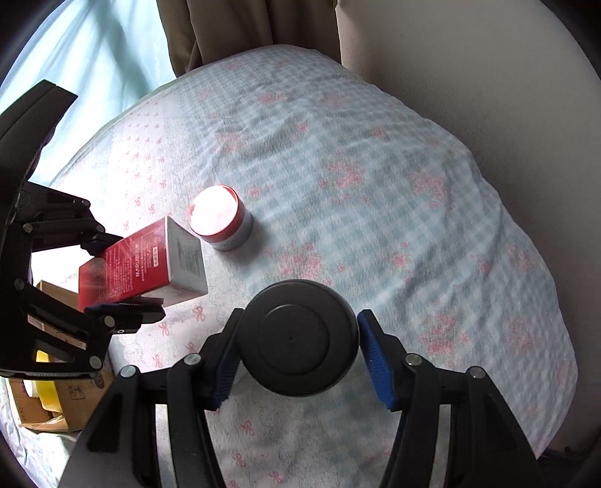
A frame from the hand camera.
If you stretched a string from the point at [205, 74] straight to the point at [129, 350], how long would it be? Tell me briefly.
=> Roughly 517 mm.
i need the depth for the point at [453, 157]
Tell me briefly.
=> About 215 mm from the camera.
Where along the depth axis is the point at [467, 213], counting from the camera? Answer in a sentence.
=> The depth is 191 mm.
